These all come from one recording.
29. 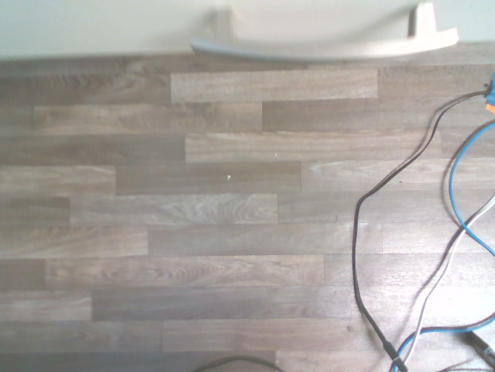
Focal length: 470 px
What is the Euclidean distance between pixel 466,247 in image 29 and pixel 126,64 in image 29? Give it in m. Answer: Just about 0.823 m.
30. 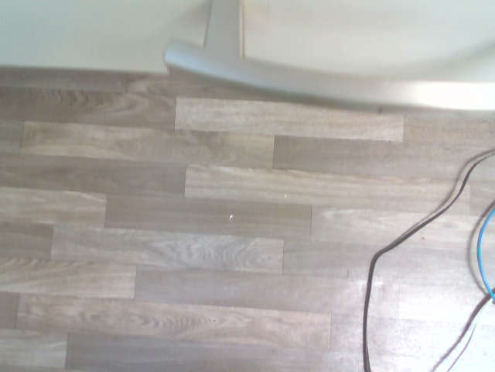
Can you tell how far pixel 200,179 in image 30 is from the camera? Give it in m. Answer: Approximately 0.913 m.
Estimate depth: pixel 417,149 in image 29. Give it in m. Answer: It's 1.002 m away.
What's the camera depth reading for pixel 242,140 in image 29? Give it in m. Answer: 1.011 m, roughly.
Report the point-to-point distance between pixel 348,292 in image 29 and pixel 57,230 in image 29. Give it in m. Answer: It comes to 0.634 m.
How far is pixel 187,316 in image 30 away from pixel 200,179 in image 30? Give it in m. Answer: They're about 0.261 m apart.
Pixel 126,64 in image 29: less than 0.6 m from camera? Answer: no
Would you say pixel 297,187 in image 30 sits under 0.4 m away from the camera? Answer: no
